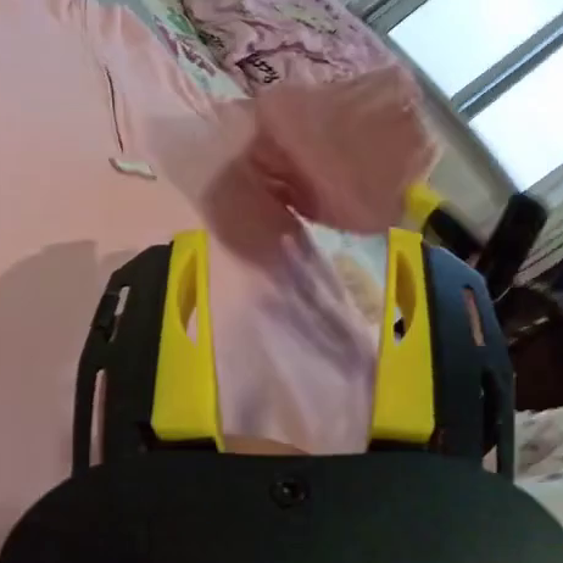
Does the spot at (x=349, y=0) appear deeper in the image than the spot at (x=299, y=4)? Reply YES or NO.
YES.
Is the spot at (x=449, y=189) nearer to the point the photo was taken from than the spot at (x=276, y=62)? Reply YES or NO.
NO.
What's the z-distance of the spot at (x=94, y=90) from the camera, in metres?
0.41 m.
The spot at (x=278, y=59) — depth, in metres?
1.23 m.
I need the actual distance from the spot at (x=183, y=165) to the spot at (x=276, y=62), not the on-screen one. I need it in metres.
1.03 m.
